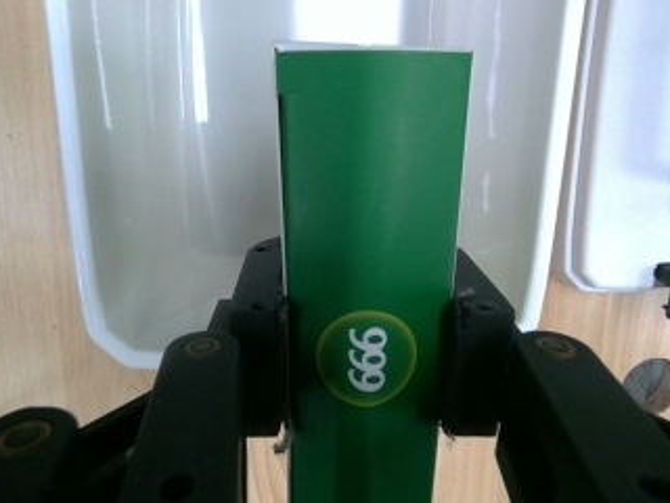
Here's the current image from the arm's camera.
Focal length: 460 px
[INFO] the green carton observed depth (m): 0.077
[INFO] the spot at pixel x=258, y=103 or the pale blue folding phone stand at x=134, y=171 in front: can't see any pale blue folding phone stand
[INFO] estimated depth of the white bin at x=97, y=273 (m): 0.166
[INFO] camera-to-spot at pixel x=432, y=93 distance (m): 0.070
